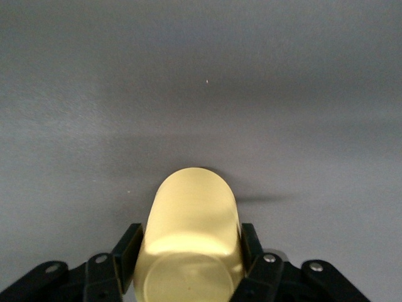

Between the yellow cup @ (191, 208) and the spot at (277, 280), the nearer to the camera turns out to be the spot at (277, 280).
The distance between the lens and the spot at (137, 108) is 8 inches.
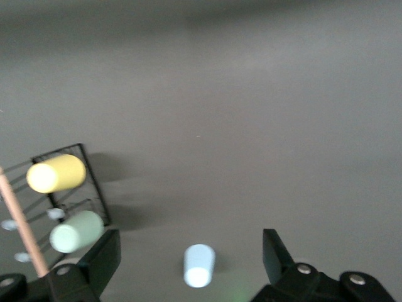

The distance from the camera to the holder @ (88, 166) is 24 inches.
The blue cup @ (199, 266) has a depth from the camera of 23 inches.
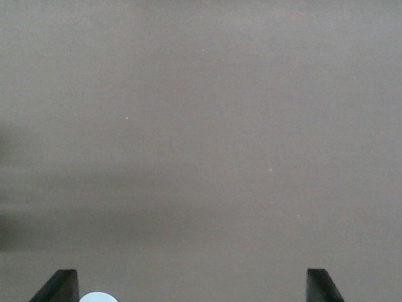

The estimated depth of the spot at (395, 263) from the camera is 24 inches.
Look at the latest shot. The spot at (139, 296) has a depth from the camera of 25 inches.
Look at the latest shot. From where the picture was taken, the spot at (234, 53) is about 22 inches away.
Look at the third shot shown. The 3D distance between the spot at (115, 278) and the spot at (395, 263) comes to 18 inches.
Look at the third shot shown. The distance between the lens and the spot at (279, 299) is 25 inches.
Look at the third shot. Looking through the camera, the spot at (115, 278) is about 25 inches away.
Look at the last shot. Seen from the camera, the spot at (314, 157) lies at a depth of 23 inches.
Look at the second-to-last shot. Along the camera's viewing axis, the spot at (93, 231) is 21 inches out.
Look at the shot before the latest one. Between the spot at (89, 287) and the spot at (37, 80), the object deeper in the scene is the spot at (37, 80).
